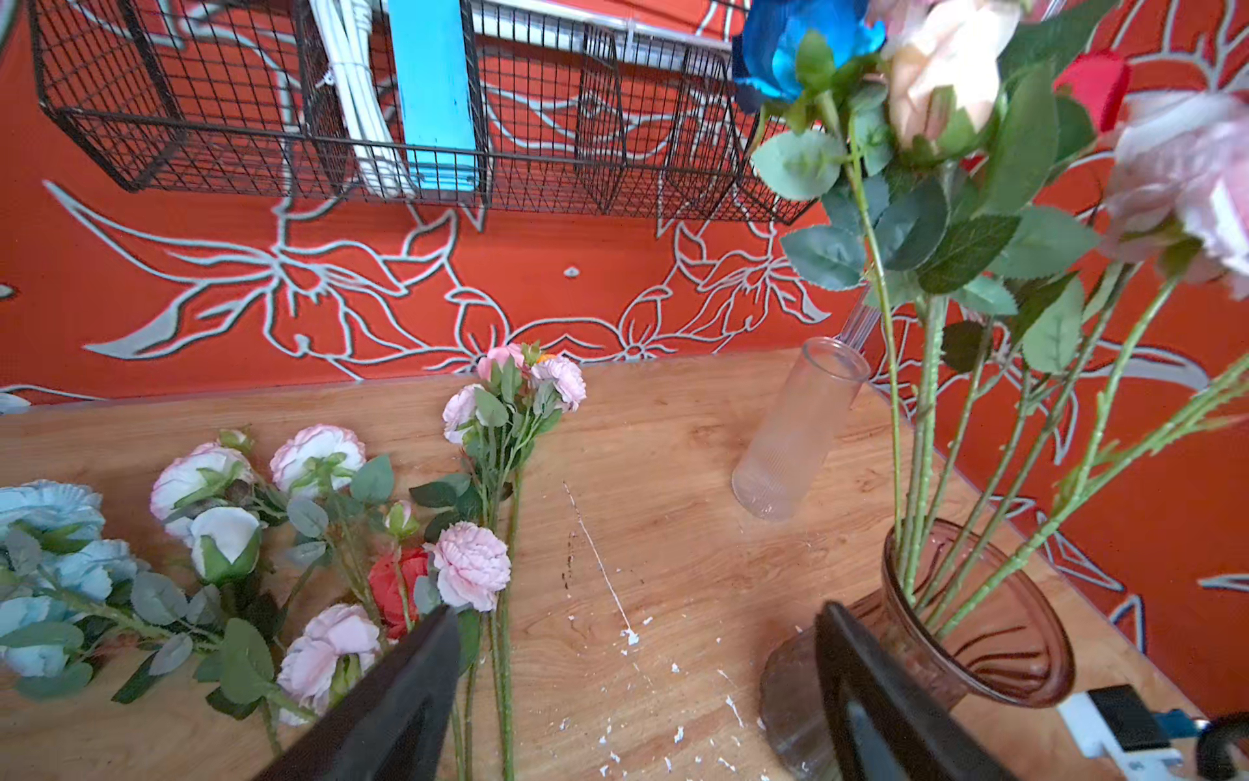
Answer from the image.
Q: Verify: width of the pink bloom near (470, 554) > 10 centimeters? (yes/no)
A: no
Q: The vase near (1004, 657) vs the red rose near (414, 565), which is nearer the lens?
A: vase
